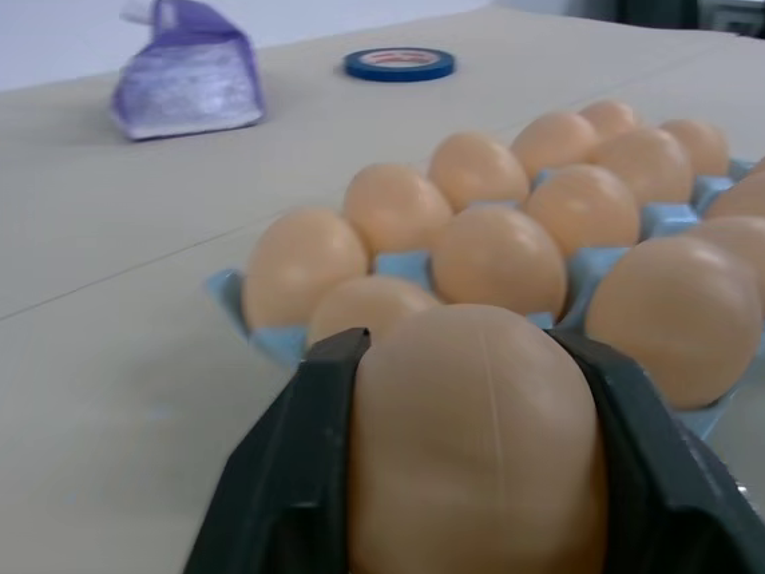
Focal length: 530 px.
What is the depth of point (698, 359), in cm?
13.1
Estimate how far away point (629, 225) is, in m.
0.181
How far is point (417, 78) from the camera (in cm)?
50.6
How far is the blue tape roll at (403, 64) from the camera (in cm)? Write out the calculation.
Physical size ~ 11.0 cm
Edges: (343, 64), (454, 64)
Apparent size = 454 - 343 = 111 px
Depth = focal length * physical size / apparent size = 530 * 11.0 / 111 = 52.5 cm
